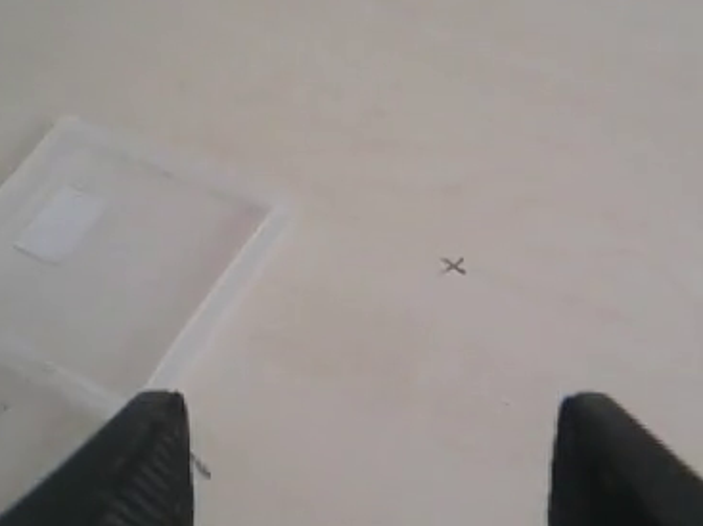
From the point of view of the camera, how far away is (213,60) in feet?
1.29

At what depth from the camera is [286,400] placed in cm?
30.7

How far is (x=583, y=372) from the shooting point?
11.49 inches

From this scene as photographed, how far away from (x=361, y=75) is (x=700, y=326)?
6.41 inches

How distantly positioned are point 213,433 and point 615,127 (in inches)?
6.96

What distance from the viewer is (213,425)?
30.7cm

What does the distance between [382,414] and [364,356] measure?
0.068 ft

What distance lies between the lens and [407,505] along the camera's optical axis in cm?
28.1

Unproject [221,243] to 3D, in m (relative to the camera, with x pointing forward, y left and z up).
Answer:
(0.344, 0.047, 0.007)

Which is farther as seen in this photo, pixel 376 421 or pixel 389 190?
pixel 389 190

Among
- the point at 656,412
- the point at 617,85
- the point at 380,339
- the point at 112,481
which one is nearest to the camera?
the point at 112,481

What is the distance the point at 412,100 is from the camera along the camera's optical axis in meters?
0.36

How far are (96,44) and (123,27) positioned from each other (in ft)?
0.05

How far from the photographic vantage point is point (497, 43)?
37.2 cm

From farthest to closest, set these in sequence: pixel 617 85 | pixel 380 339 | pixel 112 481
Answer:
pixel 617 85
pixel 380 339
pixel 112 481

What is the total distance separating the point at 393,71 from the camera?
14.69 inches

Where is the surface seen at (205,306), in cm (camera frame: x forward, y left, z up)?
(33.1, 5.1, -1.5)

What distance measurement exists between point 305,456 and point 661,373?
0.11 meters

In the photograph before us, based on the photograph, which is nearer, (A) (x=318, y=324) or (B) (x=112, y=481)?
(B) (x=112, y=481)

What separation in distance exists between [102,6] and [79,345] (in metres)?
0.17

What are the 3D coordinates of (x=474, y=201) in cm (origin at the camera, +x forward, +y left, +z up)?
(33.3, -4.4, 2.2)

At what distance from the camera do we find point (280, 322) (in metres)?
0.32
